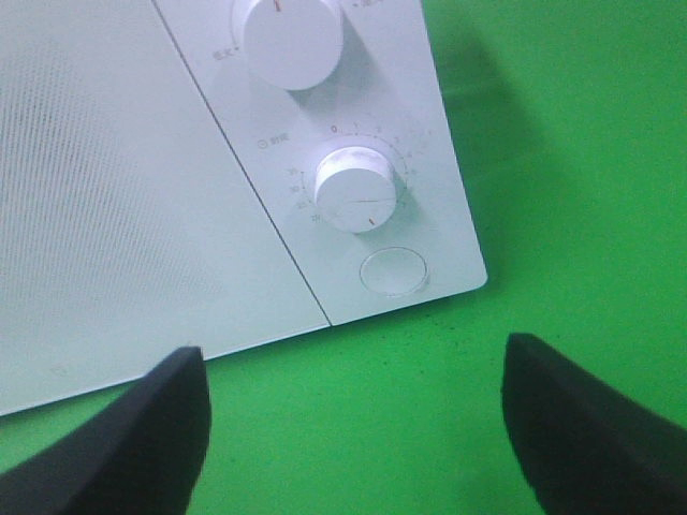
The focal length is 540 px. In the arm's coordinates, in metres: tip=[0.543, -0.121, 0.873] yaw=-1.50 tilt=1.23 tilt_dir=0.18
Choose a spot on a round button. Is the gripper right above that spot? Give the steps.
Round button: pixel (394, 271)
Spot straight below the gripper: below the image
Offset right in the image ≈ 0.001 m
Offset up in the image ≈ 0.133 m
Image right, in the arm's axes = (cos(yaw), sin(yaw)) = (cos(-1.50), sin(-1.50)) = (0.071, -0.997)
Image up, in the arm's axes = (-sin(yaw), cos(yaw)) = (0.997, 0.071)
Move = offset right · image right + offset up · image up = 0.001 · (0.071, -0.997) + 0.133 · (0.997, 0.071) = (0.133, 0.008) m
New position = tip + move = (0.543, -0.121) + (0.133, 0.008) = (0.676, -0.113) m
Distance to move = √(0.133² + 0.008²) = 0.133 m
Lined up (within 0.02 m)? 0.133 ≥ 0.02, so no
